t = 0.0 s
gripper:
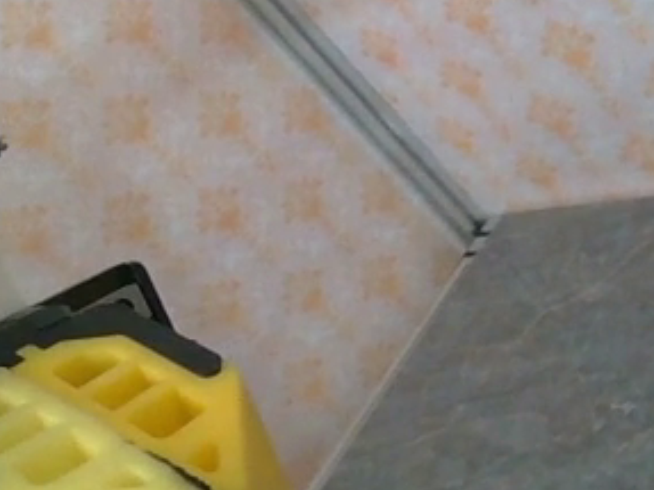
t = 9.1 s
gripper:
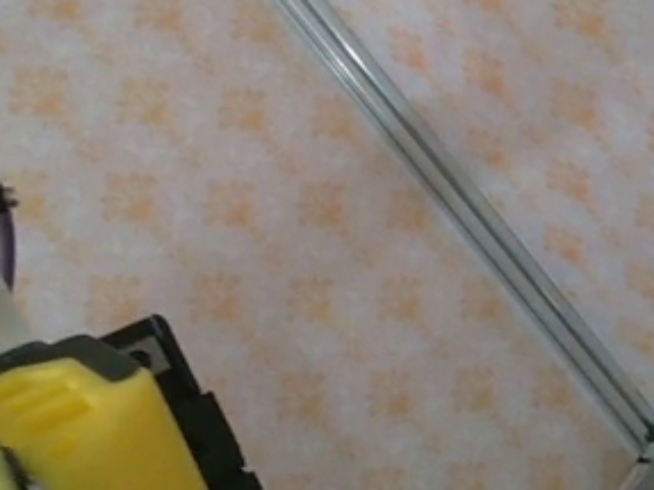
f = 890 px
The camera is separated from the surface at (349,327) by 88 centimeters.
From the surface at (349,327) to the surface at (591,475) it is 32 centimeters.
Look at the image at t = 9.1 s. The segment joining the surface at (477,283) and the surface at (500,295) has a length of 3 centimeters.
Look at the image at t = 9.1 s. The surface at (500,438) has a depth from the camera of 91 centimeters.
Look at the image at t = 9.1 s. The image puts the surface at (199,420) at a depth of 20 centimeters.
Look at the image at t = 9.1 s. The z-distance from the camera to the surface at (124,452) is 13 centimeters.
